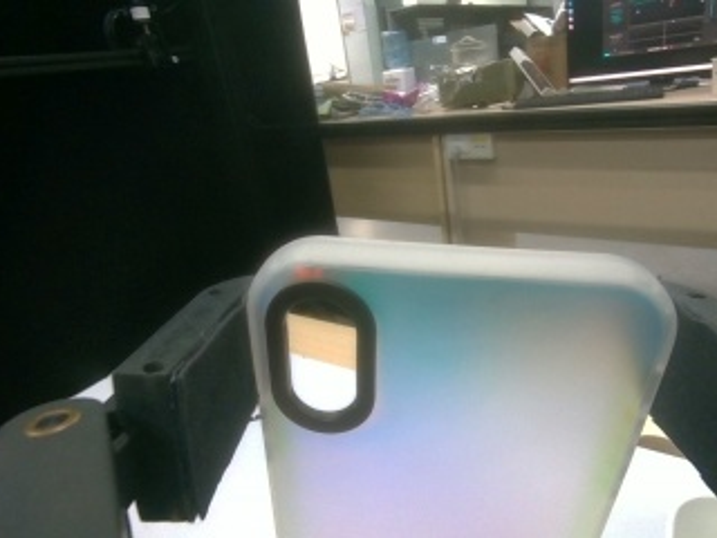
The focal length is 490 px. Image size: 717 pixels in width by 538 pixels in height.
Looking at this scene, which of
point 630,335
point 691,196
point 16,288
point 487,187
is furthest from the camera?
point 487,187

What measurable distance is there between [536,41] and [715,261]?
4.028 feet

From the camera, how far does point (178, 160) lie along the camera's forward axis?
1.459 m

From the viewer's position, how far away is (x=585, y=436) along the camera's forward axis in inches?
3.16

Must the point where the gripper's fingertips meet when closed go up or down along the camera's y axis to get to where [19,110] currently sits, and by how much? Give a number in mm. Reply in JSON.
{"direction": "up", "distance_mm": 360}

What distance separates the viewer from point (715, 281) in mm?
1826

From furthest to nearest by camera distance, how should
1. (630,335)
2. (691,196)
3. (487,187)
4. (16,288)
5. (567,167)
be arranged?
(487,187) > (567,167) > (691,196) > (16,288) > (630,335)

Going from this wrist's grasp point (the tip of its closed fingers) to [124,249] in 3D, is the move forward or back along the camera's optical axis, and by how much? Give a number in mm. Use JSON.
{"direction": "forward", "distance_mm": 1241}

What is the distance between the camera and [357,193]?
2025 mm

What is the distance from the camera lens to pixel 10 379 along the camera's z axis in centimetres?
115.5

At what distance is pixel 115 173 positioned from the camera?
1328 millimetres

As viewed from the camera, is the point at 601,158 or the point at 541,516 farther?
the point at 601,158

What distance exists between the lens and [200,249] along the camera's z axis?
1538 mm

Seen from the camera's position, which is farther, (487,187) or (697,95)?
(487,187)

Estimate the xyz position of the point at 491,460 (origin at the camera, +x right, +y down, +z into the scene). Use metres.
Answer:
(0.024, 0.034, 0.085)

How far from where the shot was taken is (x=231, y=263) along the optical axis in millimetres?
1636

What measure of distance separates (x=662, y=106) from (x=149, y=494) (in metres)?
1.171

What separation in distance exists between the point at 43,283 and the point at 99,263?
13.5 cm

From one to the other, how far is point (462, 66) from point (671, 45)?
674mm

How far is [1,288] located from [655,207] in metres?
1.729

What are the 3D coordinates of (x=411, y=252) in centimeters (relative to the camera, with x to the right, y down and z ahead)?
(0.8, -0.3, 7.4)

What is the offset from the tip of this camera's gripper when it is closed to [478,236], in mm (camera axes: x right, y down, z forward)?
(436, -129, 1697)

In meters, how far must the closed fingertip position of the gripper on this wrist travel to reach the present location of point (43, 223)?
1.321

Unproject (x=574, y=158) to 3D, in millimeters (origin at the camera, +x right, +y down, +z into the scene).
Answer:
(687, -352, 1486)

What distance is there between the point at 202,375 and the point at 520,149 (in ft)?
5.399

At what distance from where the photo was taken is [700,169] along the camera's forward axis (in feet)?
4.277

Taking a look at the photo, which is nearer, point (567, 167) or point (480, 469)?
point (480, 469)
